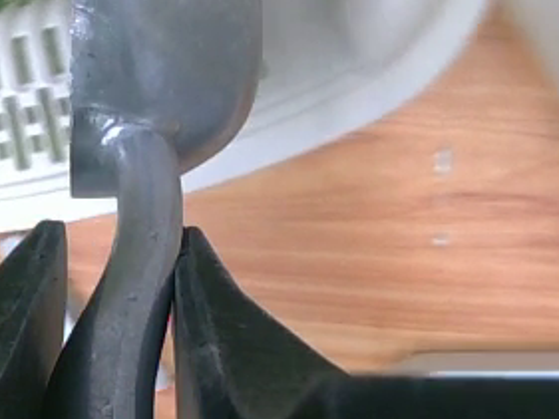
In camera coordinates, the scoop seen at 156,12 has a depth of 0.14 m.
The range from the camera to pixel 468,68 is 0.32 m.
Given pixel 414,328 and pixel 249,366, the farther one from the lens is pixel 414,328.
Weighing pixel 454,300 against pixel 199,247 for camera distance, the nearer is pixel 199,247.
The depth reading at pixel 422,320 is 0.35 m.
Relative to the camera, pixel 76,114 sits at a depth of 0.14 m.
